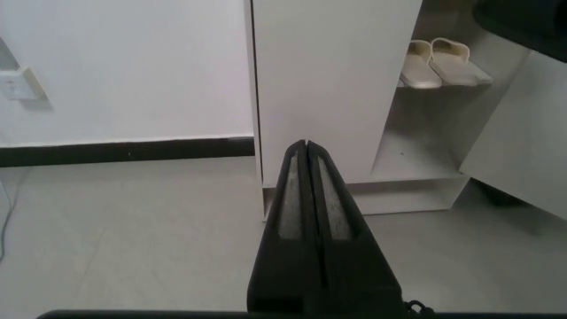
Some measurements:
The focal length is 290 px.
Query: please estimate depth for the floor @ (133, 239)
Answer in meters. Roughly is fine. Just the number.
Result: 0.70
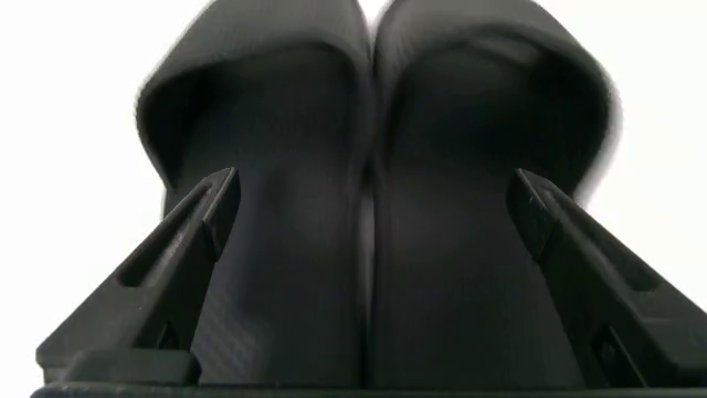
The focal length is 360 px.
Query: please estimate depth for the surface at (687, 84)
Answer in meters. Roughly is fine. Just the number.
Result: 0.21
